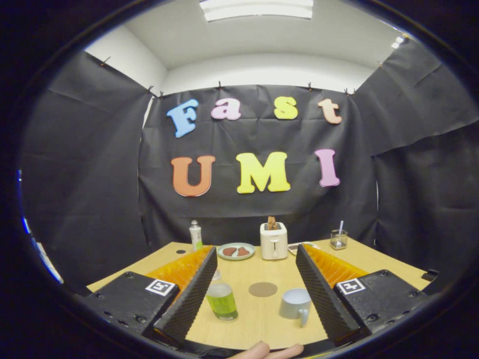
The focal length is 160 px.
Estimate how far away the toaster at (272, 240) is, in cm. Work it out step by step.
Real span ≈ 12.0 cm
Edges: (260, 241), (287, 240)
Apparent span = √((287 - 260)² + (241 - 240)²) = 27 px
Depth = focal length × real span / apparent span = 160 × 12.0 / 27 = 71.1 cm
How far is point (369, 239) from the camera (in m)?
0.974
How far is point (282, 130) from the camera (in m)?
1.093
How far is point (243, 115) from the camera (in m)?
1.095
